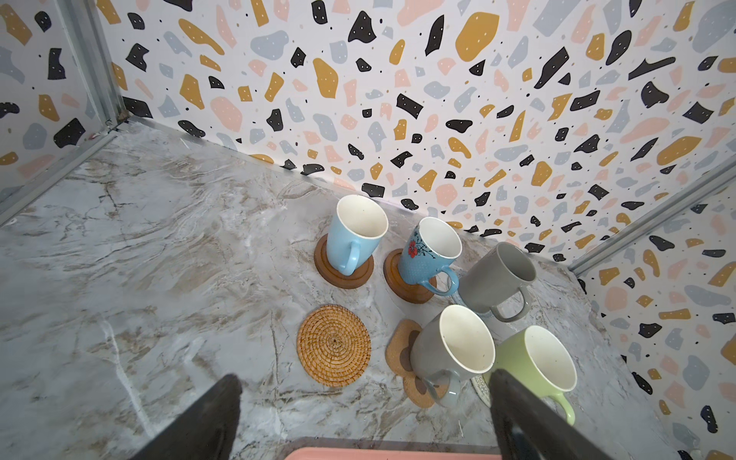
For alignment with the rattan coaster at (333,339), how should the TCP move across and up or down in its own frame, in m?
The in-plane displacement from the gripper axis to the rattan coaster at (333,339) amounts to 0.042 metres to the left and 0.196 metres down.
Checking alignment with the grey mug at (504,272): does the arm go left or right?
The grey mug at (504,272)? right.
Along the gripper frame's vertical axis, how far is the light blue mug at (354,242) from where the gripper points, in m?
The gripper's vertical error to the light blue mug at (354,242), expressed in its own frame, is 0.078 metres down.
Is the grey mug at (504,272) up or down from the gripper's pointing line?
In the gripper's own frame, the vertical direction toward the grey mug at (504,272) is down.
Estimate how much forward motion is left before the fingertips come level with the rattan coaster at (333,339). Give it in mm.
Close to 204 millimetres.
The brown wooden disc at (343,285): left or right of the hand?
From what I can see, left.
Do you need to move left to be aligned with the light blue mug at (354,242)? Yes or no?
yes
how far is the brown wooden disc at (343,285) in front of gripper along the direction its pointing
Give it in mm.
About 284 millimetres along the axis.
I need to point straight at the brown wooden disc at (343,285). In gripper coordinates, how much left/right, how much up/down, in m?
Go 0.033 metres to the left and 0.166 metres down.
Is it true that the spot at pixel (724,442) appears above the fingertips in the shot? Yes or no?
No.
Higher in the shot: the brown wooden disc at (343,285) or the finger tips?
The brown wooden disc at (343,285) is higher in the shot.
